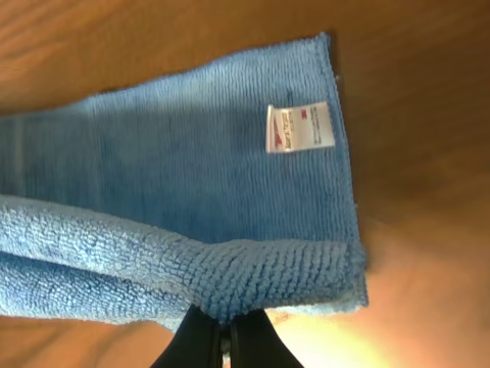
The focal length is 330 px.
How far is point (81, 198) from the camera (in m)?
0.210
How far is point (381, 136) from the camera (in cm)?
14.5
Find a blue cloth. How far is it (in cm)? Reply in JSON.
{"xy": [105, 168], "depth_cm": 20.3}
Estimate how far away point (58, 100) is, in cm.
22.2
